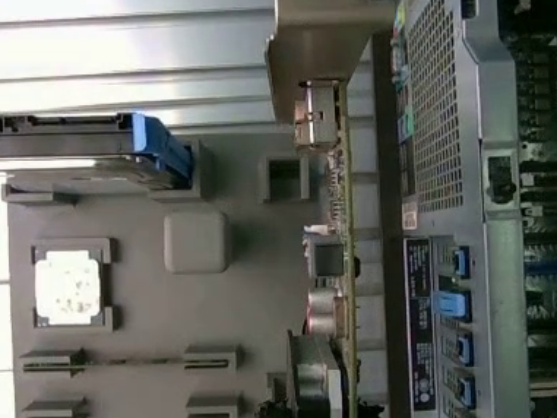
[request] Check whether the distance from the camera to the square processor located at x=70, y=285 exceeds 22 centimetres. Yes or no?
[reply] yes
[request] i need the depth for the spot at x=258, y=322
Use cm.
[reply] 40.3 centimetres
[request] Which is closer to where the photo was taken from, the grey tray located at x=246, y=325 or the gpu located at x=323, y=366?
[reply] the gpu
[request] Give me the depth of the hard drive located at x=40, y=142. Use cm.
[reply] 25.8 centimetres
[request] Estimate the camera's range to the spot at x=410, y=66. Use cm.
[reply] 35.7 centimetres
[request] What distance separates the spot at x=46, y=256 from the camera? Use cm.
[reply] 39.0 centimetres
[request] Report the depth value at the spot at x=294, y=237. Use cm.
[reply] 40.6 centimetres
